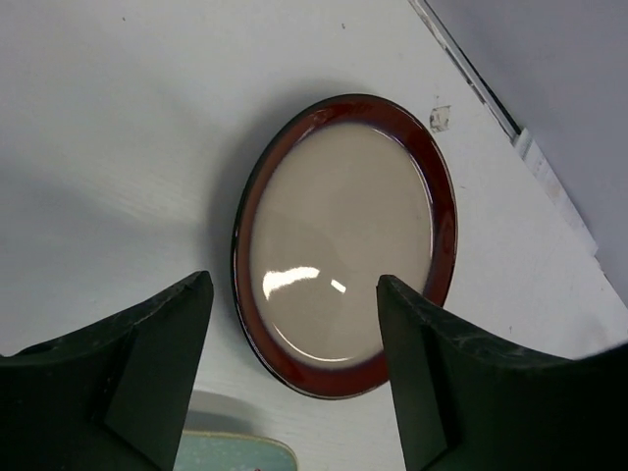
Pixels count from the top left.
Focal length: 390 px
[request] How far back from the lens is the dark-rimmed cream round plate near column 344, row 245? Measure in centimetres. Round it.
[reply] 27 centimetres.
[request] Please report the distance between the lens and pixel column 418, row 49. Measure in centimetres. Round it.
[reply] 30 centimetres.
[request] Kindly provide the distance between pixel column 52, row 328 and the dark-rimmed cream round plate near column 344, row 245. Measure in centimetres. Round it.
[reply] 17 centimetres.
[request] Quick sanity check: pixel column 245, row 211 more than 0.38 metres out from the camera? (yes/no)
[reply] No.
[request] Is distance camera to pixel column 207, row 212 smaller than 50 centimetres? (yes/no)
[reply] Yes.
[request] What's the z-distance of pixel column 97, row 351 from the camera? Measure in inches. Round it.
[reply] 3 inches.
